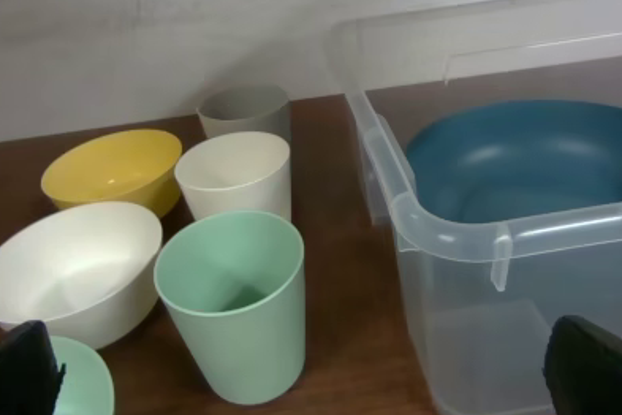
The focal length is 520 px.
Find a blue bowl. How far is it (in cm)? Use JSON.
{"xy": [515, 160], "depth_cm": 41.1}
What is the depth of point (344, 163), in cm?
47.0
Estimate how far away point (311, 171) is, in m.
0.466
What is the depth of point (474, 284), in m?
0.183
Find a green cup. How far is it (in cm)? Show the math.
Location: (230, 276)
Edge pixels: (227, 213), (231, 401)
Span in the image = √((231 - 227)² + (401 - 213)²) = 188 px
Real span ≈ 9.8 cm
Depth = focal length · real span / span in the image = 520 · 9.8 / 188 = 27.1 cm
